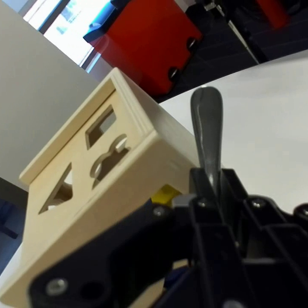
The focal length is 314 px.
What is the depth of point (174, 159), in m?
0.165
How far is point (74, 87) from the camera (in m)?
1.616
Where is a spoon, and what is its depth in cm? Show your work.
Location: (209, 123)
Endpoints: (195, 140), (221, 140)
Apparent span = 221 - 195 = 26 px
Physical span ~ 1.4 cm
Distance = focal length * physical span / apparent span = 314 * 1.4 / 26 = 16.9 cm
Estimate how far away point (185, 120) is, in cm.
40.9
